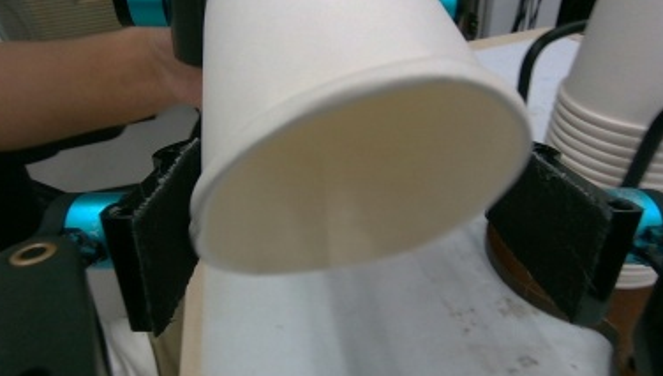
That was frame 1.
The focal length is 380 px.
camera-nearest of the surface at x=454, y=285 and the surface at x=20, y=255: The surface at x=20, y=255
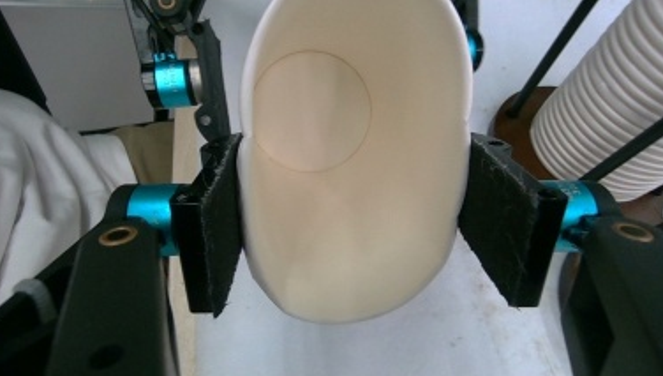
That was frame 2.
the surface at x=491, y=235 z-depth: 8.9 cm
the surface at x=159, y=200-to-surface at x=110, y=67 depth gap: 92.9 cm
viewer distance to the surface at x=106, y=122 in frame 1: 29.0 cm
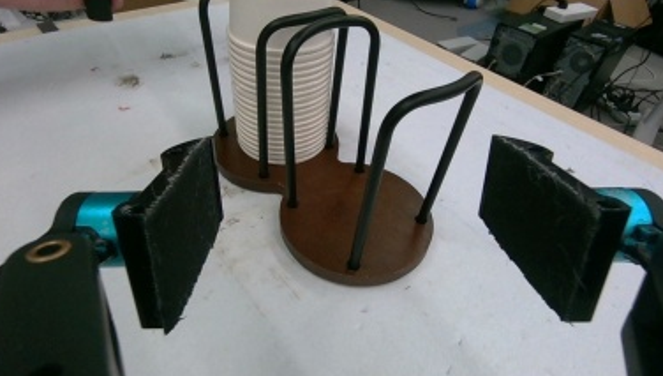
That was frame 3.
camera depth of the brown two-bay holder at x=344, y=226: 26.0 cm
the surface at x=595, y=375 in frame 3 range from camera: 21.2 cm
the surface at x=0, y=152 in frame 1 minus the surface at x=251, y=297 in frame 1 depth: 8.0 cm
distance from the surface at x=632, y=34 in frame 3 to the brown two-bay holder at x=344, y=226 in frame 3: 182.5 cm
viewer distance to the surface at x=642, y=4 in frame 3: 219.4 cm
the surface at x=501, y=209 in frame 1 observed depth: 10.2 cm
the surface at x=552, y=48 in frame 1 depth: 51.5 cm
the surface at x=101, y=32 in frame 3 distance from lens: 47.8 cm
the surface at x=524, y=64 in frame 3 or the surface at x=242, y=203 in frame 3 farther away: The surface at x=524, y=64 in frame 3
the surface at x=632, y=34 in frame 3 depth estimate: 151.5 cm
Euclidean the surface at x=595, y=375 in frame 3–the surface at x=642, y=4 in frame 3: 280.4 cm
